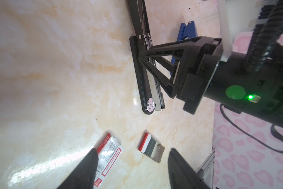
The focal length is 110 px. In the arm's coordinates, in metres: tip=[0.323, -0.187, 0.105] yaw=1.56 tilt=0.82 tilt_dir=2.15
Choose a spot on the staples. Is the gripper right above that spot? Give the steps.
Staples: pixel (154, 146)
Spot straight below the gripper: (86, 124)
Error right in the picture ≈ 0.151 m
Error up in the picture ≈ -0.081 m
Picture right, in the arm's axes = (cos(yaw), sin(yaw)) = (cos(1.56), sin(1.56)) = (0.011, 1.000)
Picture up, in the arm's axes = (-sin(yaw), cos(yaw)) = (-1.000, 0.011)
Move = error right × picture right + error up × picture up = 0.151 × (0.011, 1.000) + (-0.081) × (-1.000, 0.011) = (0.083, 0.150) m
New position = tip + move = (0.323, -0.187) + (0.083, 0.150) = (0.406, -0.037) m
Distance to move = √(0.083² + 0.150²) = 0.171 m
Lined up (within 0.02 m)? 0.171 ≥ 0.02, so no
